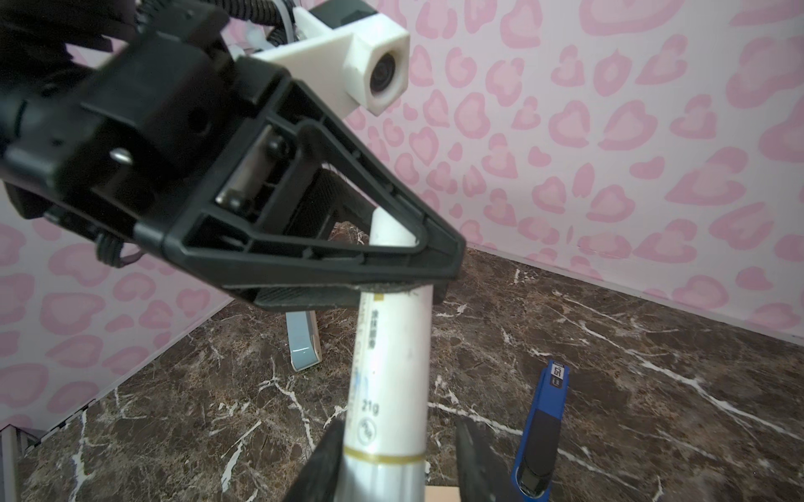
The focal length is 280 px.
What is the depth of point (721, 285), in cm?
41.2
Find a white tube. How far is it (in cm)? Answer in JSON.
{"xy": [381, 475], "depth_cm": 7.3}
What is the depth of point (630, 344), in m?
0.398
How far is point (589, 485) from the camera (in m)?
0.292
